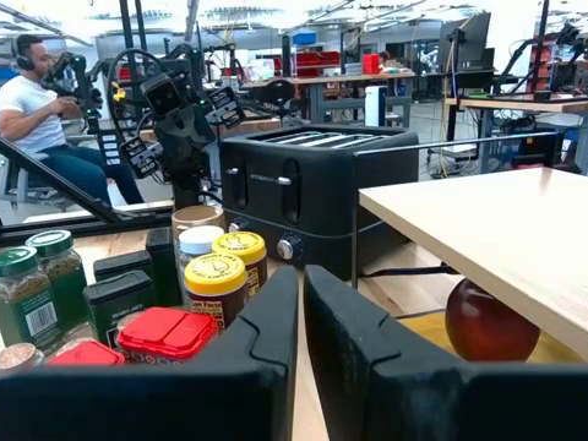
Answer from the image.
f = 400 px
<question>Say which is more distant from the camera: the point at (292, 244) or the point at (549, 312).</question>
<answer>point at (292, 244)</answer>
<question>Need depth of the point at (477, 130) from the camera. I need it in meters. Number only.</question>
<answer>3.846</answer>
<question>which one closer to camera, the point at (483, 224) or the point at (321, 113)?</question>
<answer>point at (483, 224)</answer>
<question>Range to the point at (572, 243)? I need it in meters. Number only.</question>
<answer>0.237</answer>
